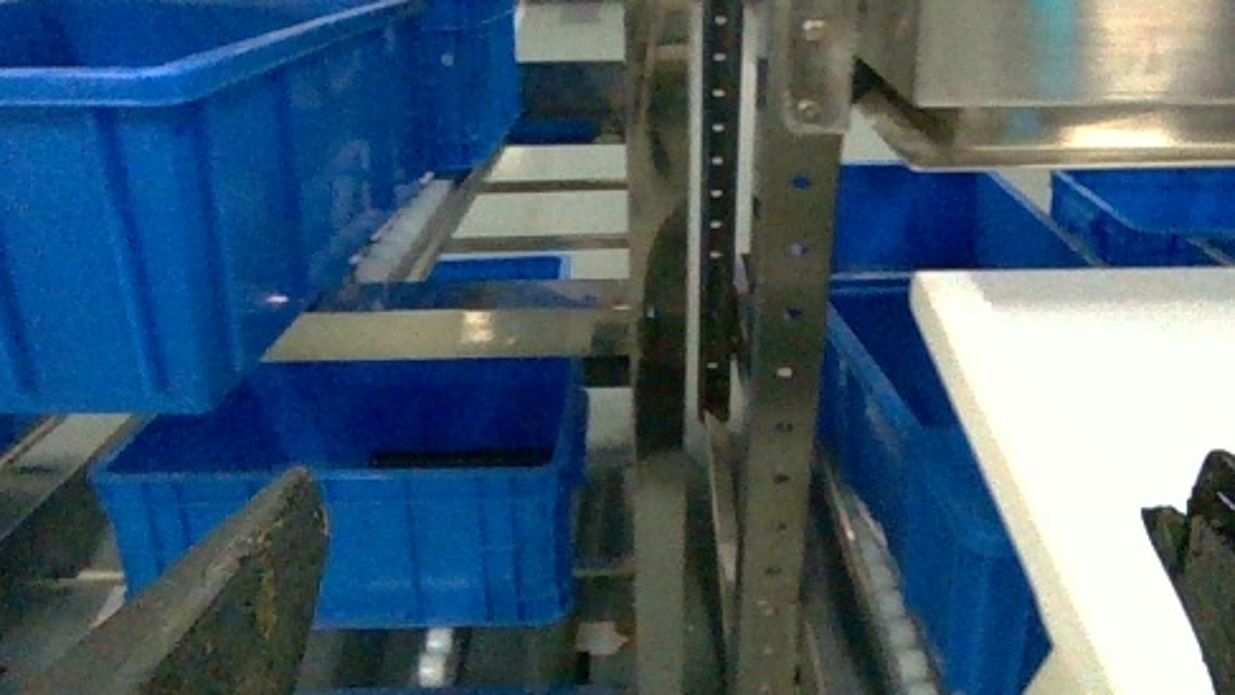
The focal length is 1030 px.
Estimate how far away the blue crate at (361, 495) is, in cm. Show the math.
True span: about 40.2 cm
Opposite edges: (103, 499), (569, 492)
Span in pixels = sqrt((569 - 103)^2 + (499 - 492)^2) = 466 px
Depth = focal length * true span / span in pixels = 1030 * 40.2 / 466 = 88.9 cm
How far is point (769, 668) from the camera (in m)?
0.882
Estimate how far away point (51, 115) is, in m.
0.438
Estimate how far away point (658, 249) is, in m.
0.650
